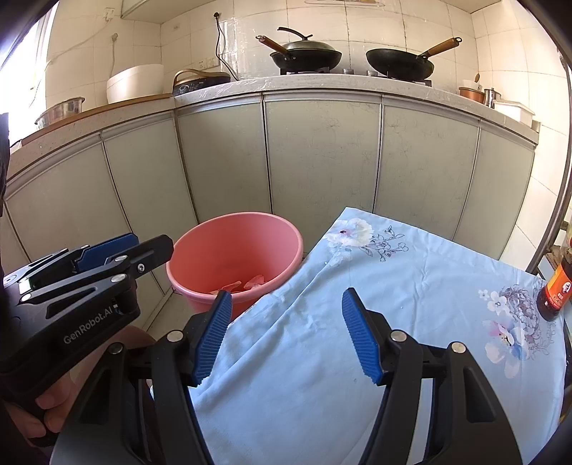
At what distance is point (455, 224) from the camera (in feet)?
2.336

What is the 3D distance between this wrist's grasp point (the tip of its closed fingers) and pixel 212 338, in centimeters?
5.8

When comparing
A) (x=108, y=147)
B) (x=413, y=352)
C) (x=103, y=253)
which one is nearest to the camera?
(x=413, y=352)

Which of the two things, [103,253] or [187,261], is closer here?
[103,253]

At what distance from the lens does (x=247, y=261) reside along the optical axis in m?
0.478

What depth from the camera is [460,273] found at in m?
0.261

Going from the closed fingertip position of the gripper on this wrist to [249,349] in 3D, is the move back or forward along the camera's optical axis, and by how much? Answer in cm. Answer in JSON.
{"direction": "forward", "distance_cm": 7.3}

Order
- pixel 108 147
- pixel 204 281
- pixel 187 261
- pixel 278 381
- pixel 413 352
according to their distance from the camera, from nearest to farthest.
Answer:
pixel 413 352, pixel 278 381, pixel 187 261, pixel 204 281, pixel 108 147

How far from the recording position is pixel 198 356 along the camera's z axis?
0.067 metres

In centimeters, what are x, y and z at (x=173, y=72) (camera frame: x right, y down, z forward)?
(-78.3, -112.8, 105.6)

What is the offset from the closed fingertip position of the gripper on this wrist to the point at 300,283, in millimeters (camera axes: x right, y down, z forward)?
(16, 23, 146)

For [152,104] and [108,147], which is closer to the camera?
[108,147]

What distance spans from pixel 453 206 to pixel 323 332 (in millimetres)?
795

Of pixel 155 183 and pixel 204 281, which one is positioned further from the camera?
pixel 155 183

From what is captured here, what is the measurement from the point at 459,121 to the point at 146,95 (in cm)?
128.1

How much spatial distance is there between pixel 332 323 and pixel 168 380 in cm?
20.8

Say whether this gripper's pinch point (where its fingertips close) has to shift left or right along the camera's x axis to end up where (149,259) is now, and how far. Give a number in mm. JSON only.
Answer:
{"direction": "left", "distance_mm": 82}

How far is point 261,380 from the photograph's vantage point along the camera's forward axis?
0.178m

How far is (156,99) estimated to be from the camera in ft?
1.884

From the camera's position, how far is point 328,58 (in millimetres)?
691

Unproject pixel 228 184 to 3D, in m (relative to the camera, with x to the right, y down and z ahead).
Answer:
(-0.235, -0.208, 0.854)

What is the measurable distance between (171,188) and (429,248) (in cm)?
87.2

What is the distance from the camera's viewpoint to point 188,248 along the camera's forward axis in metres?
0.381

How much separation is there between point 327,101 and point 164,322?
3.284ft

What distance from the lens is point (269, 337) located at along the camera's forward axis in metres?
0.215

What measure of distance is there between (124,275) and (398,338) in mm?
112

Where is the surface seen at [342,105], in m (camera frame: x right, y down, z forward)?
(0.177, -0.415, 0.597)
